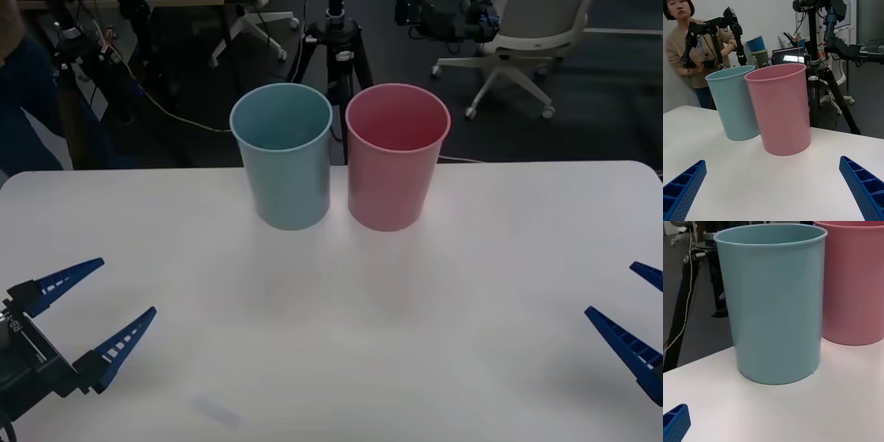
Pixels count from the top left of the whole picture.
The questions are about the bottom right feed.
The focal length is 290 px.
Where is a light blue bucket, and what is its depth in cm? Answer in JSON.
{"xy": [773, 306], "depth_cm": 39.5}
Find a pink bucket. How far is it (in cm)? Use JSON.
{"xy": [857, 278], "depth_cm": 49.2}
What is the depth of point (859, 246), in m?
0.464
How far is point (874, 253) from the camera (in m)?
0.470
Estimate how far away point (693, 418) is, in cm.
40.4
